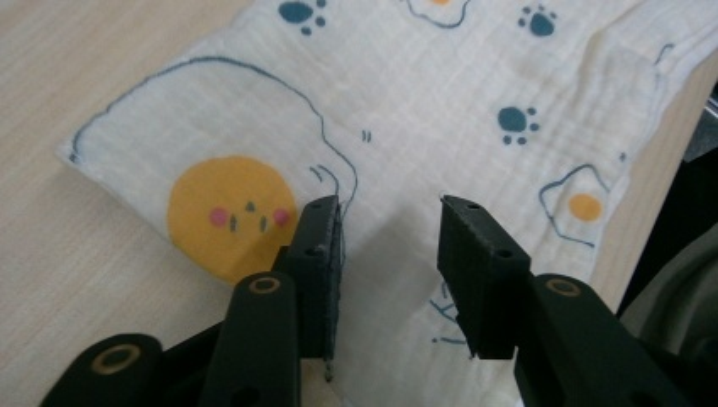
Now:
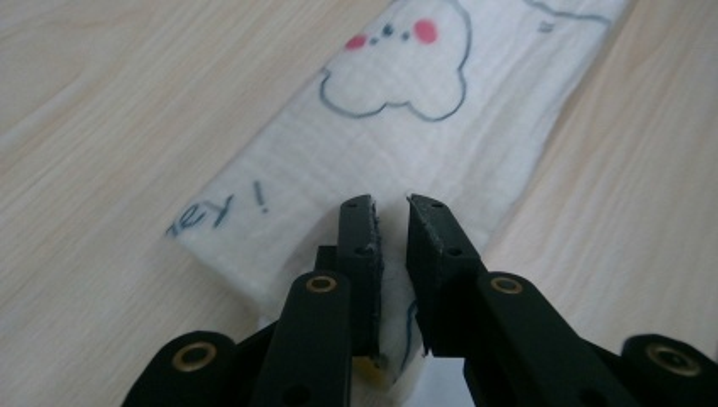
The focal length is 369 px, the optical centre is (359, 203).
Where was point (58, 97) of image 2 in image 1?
out of view
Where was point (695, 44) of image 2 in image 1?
out of view
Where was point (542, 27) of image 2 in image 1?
out of view
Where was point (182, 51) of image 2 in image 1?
out of view
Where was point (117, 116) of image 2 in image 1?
[68, 24]
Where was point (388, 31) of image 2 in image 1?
out of view
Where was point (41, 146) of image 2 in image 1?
out of view
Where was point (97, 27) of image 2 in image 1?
out of view
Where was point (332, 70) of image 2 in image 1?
out of view
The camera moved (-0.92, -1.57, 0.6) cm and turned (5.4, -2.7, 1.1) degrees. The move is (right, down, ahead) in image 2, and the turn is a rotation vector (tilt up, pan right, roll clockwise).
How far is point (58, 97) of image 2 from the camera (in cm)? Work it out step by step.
In image 1: out of view, so can't triangulate
Depth ≈ 12.3 cm
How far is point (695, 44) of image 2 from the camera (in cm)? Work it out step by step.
In image 1: out of view, so can't triangulate
Depth ≈ 16.5 cm
